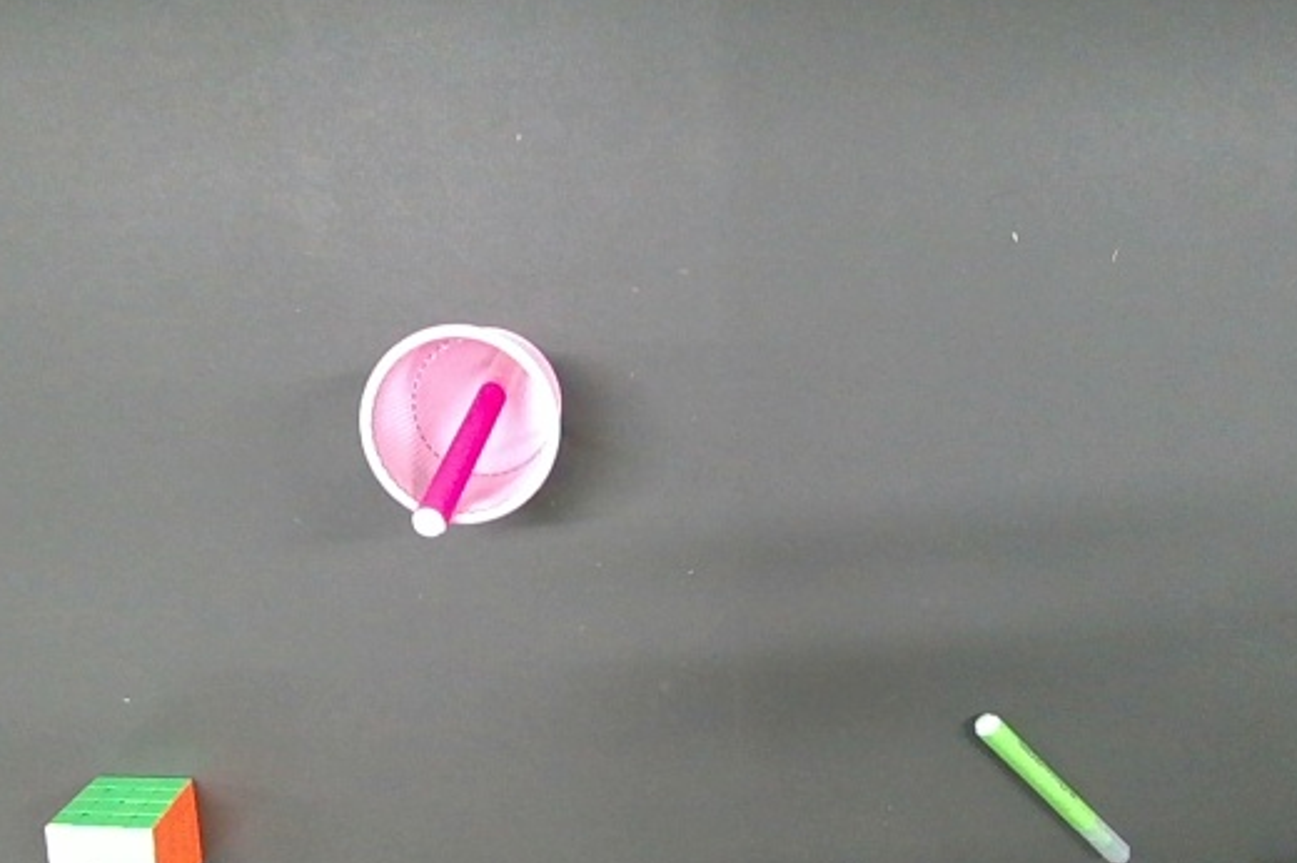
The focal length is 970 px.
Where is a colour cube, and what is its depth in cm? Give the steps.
Location: (125, 844)
Opposite edges: (48, 849), (203, 849)
Span in the image = 203 - 48 = 155 px
Physical span: about 8.6 cm
Distance = focal length * physical span / span in the image = 970 * 8.6 / 155 = 53.8 cm
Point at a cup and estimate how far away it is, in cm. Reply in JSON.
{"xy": [515, 402], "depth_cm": 52.3}
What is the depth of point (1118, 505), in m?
0.542
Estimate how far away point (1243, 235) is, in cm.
50.3
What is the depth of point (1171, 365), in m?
0.521
